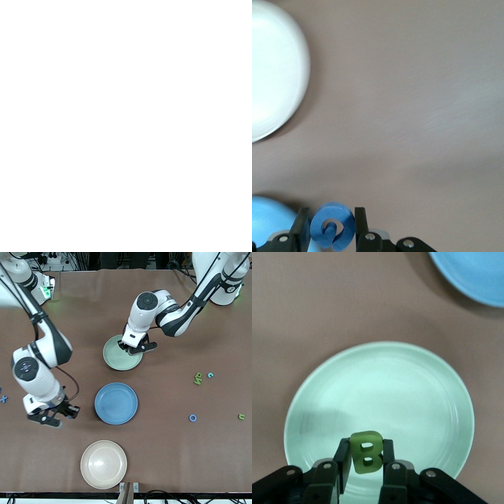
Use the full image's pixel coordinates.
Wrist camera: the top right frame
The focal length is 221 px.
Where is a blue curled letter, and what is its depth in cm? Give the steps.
Position in the image: (332, 227)
Edges: (327, 248), (339, 203)
Apparent size = √((339 - 327)² + (248 - 203)²) = 47 px
Physical size ≈ 3.1 cm
Distance from the camera = focal length × physical size / apparent size = 221 × 3.1 / 47 = 14.6 cm
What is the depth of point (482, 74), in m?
0.280
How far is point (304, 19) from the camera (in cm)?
31.3
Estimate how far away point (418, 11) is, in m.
0.292
